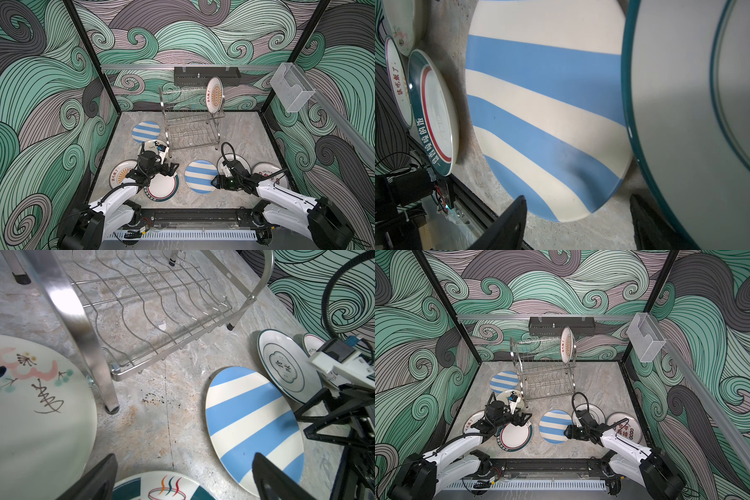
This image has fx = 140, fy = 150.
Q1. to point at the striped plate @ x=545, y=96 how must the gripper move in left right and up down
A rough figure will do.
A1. Left by 26 mm; up by 51 mm

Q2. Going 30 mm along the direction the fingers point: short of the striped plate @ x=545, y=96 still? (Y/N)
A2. Y

